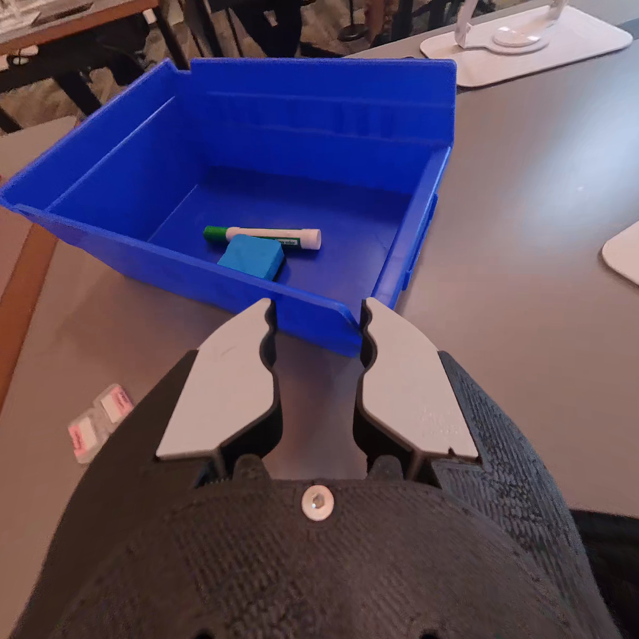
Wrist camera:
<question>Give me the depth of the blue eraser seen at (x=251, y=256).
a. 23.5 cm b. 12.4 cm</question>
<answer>a.</answer>
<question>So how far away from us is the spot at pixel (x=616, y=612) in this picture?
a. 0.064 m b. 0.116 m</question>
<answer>b.</answer>
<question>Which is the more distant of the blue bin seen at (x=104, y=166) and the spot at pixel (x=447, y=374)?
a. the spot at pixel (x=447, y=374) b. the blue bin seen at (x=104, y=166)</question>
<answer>b.</answer>
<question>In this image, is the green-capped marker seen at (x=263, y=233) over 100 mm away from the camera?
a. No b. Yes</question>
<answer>b.</answer>
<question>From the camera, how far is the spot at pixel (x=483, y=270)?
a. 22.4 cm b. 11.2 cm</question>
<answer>a.</answer>
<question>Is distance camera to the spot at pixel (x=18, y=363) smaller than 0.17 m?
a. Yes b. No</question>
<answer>b.</answer>
